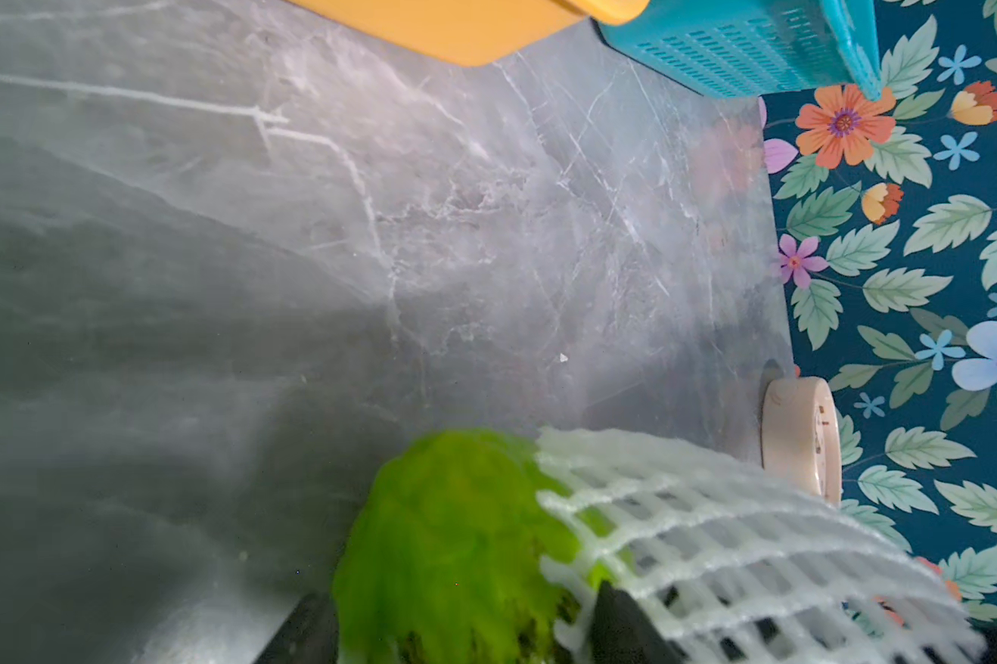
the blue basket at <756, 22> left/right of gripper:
right
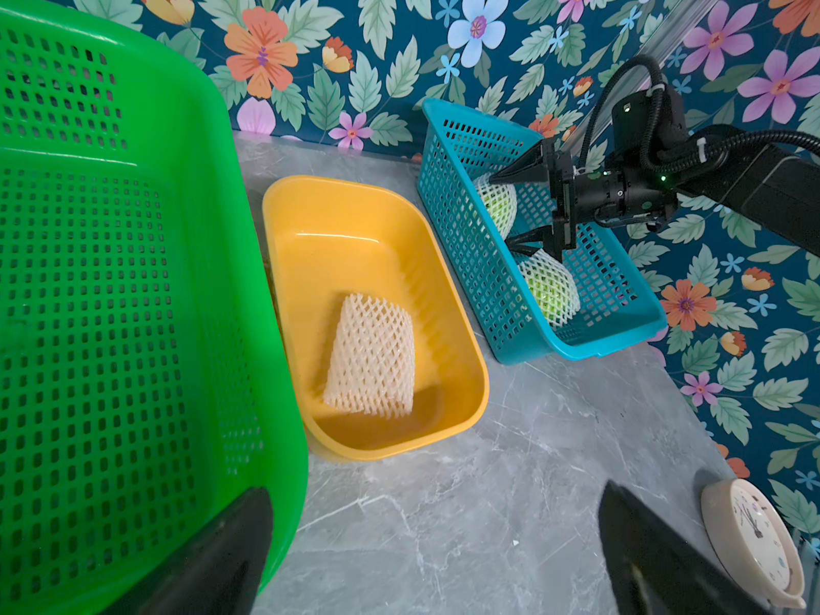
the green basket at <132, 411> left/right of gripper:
left
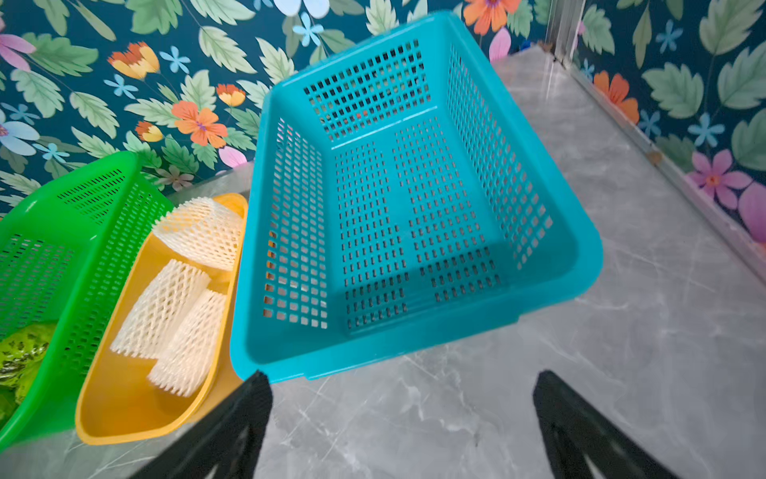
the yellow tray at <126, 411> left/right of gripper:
left
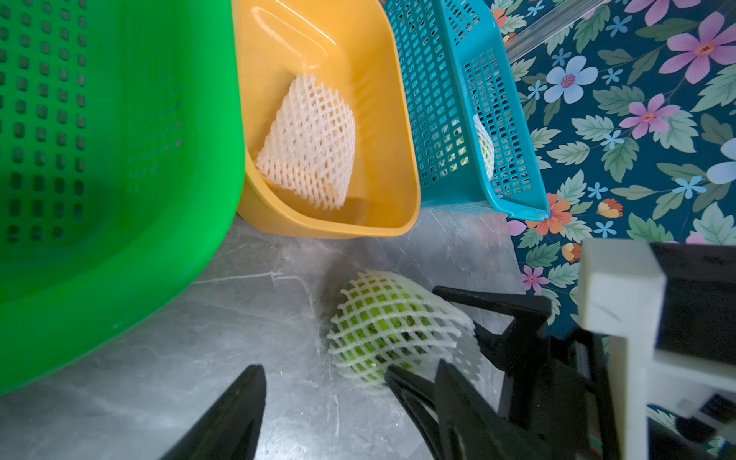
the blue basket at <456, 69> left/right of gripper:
right
